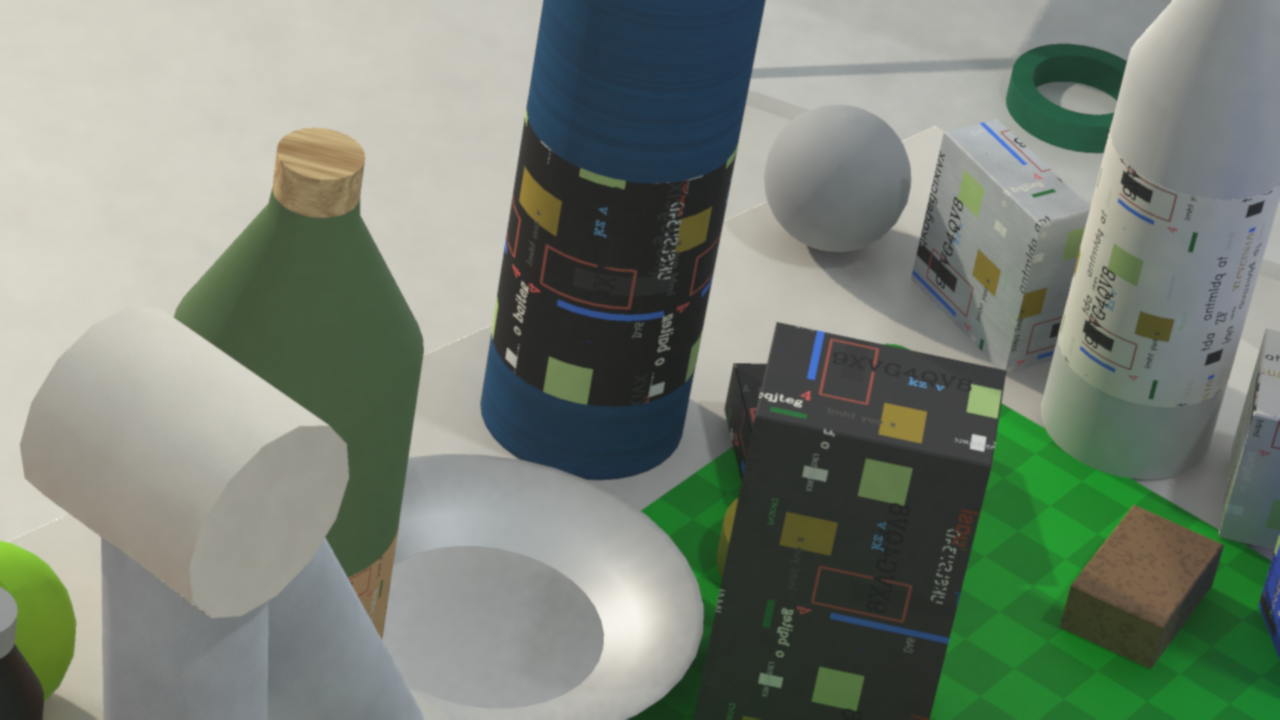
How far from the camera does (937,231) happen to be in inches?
80.46

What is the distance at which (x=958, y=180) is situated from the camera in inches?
79.55

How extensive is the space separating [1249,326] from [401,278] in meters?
0.60

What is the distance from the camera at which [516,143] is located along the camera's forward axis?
10.724 feet

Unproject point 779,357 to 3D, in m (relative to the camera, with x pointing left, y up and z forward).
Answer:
(-0.053, 0.001, 1.735)

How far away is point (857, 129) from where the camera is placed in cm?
204.3

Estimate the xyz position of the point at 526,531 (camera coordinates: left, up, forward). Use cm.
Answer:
(4.7, -7.0, 187.7)

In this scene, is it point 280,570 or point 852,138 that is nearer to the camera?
point 280,570

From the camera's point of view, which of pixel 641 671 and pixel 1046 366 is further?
pixel 1046 366

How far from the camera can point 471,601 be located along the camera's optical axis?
1.84 meters

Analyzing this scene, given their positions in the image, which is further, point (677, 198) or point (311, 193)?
point (677, 198)

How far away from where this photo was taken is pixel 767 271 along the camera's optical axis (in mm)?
2061

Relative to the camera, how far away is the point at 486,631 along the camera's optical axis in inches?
72.07

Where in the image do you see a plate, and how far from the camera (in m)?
(534, 595), 1.852 m

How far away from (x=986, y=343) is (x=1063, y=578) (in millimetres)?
153

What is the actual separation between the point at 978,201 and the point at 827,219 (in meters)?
0.07

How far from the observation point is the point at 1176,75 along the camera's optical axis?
1867mm

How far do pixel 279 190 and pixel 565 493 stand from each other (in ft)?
1.22
